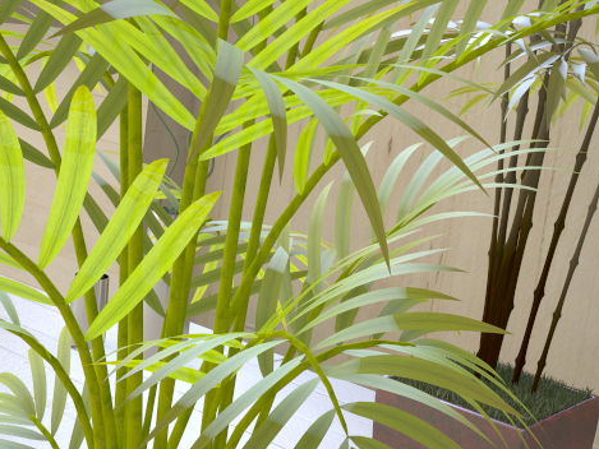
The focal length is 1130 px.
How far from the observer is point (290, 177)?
2240mm

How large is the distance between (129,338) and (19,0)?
25 cm

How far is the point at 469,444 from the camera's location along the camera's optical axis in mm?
1281

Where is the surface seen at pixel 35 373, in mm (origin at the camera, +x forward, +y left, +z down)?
(993, 229, 128)

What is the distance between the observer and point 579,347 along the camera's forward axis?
1884 millimetres

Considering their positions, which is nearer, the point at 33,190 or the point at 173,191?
the point at 173,191

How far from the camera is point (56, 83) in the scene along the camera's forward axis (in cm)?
246

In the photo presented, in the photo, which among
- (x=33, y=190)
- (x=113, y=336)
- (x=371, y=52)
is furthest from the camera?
(x=33, y=190)

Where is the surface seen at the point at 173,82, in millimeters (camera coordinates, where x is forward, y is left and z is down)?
(2328, 262, -295)

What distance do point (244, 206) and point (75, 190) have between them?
170cm

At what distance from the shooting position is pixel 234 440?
82cm

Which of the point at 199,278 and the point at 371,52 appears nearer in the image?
the point at 371,52

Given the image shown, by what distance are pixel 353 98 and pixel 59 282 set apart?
194 centimetres

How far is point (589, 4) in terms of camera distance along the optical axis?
2.42 ft

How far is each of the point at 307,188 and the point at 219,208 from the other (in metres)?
1.58

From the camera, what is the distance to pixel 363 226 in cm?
214

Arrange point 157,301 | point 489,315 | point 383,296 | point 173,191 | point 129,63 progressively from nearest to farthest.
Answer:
point 129,63
point 383,296
point 157,301
point 173,191
point 489,315

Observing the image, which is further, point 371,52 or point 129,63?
point 371,52

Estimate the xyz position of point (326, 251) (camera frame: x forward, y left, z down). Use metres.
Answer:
(0.93, -0.02, 0.02)

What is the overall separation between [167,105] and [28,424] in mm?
425

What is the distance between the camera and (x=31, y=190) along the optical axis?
2533 mm

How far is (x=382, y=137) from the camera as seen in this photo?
2.10 metres

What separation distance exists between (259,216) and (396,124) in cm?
128
